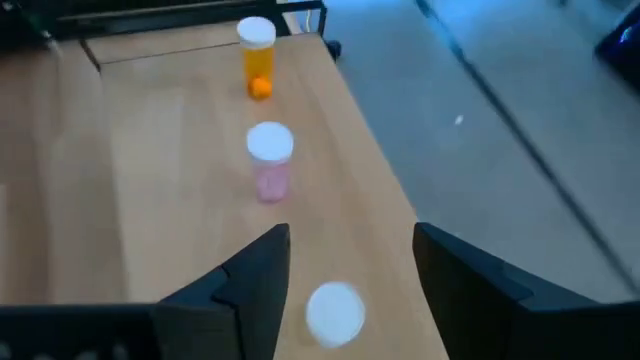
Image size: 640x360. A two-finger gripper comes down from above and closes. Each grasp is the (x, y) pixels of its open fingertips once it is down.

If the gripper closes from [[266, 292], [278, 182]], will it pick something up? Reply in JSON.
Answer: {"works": false, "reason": "finger_hits_object"}

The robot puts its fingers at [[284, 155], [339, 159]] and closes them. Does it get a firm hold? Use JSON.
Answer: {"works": false, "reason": "finger_hits_object"}

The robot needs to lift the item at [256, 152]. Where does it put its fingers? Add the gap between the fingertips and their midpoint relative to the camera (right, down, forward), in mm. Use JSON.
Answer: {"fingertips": [[232, 167], [307, 166]], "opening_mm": 47, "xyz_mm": [-36, -8, 207]}

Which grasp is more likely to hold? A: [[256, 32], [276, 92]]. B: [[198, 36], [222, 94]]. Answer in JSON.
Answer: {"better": "A", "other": "misses"}

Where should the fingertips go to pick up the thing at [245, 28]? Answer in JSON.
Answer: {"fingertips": [[226, 61], [289, 61]]}

